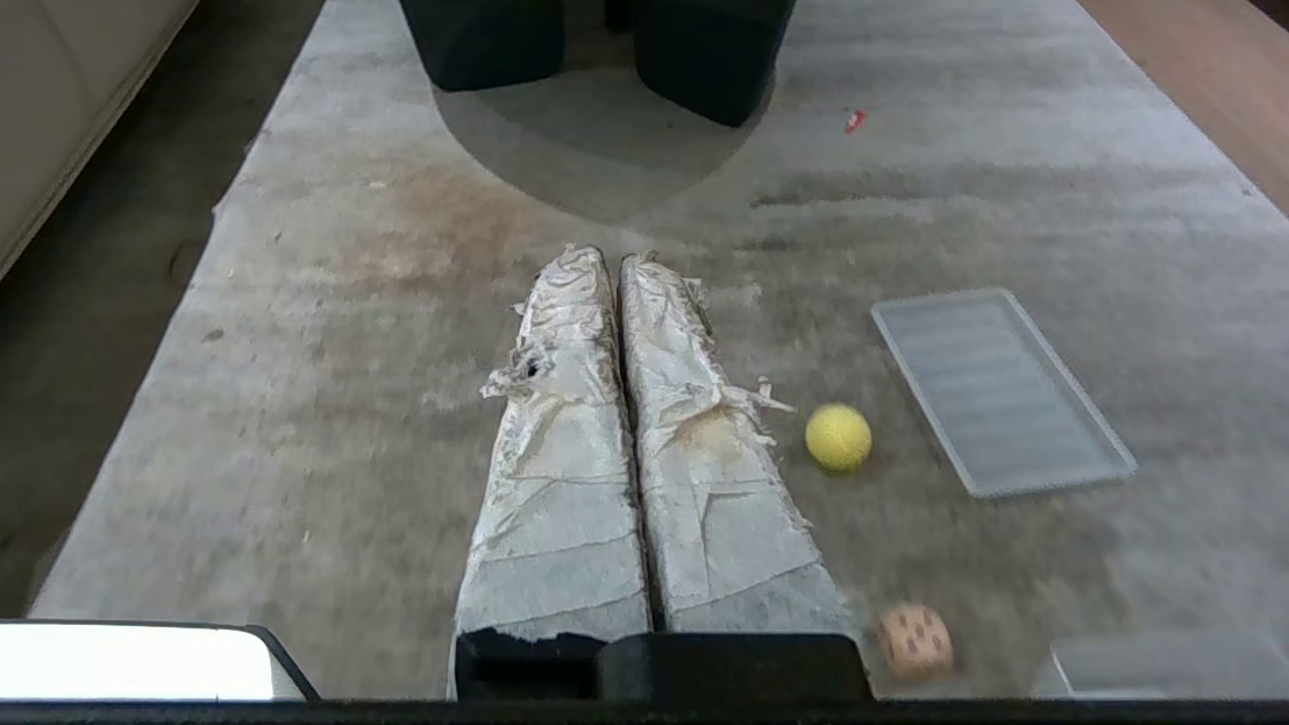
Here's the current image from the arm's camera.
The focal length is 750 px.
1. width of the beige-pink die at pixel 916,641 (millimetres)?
Around 57 mm
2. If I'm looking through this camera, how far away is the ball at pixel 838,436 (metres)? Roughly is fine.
Around 0.78 m
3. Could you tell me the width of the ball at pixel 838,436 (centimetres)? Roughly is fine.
Around 7 cm
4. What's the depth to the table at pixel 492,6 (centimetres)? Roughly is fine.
Around 121 cm
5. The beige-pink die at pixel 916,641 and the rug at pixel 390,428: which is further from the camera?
The rug
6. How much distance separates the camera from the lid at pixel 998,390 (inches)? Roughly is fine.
Around 34 in
